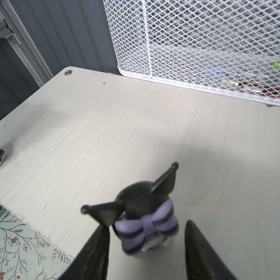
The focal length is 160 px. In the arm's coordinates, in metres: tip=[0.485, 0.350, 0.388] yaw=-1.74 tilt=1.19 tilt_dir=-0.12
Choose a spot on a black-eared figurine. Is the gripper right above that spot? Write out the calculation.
Black-eared figurine: at (139, 201)
Where the gripper would land: (145, 228)
Error right in the image ≈ -0.001 m
Error up in the image ≈ 0.007 m
Image right, in the arm's axes = (cos(yaw), sin(yaw)) = (cos(-1.74), sin(-1.74)) = (-0.168, -0.986)
Image up, in the arm's axes = (-sin(yaw), cos(yaw)) = (0.986, -0.168)
Move = error right × image right + error up × image up = -0.001 × (-0.168, -0.986) + 0.007 × (0.986, -0.168) = (0.007, 0.000) m
New position = tip + move = (0.485, 0.350) + (0.007, 0.000) = (0.492, 0.350) m
Distance to move = √(0.007² + 0.000²) = 0.007 m
Lined up (within 0.02 m)? 0.007 < 0.02, so yes
